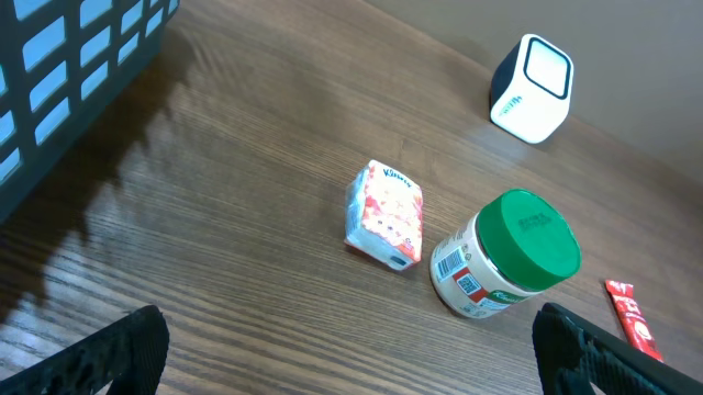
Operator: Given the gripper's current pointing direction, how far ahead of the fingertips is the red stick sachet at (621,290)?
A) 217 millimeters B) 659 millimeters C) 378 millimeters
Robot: A)
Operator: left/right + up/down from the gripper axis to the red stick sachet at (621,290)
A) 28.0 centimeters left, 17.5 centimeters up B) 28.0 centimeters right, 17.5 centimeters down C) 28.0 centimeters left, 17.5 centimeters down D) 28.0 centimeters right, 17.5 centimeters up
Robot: B)
